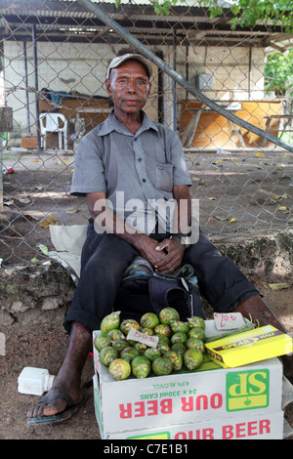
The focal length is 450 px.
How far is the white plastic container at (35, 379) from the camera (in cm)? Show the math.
Edge pixels: (17, 379), (53, 379)
True size ~ 17.0 cm
Apparent size = 53 - 17 = 36 px
Distance = focal length * true size / apparent size = 450 * 17.0 / 36 = 212.5 cm
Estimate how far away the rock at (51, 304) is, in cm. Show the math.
Edge pixels: (41, 304), (59, 304)
True size ~ 10.4 cm
Apparent size = 59 - 41 = 18 px
Distance = focal length * true size / apparent size = 450 * 10.4 / 18 = 260.0 cm
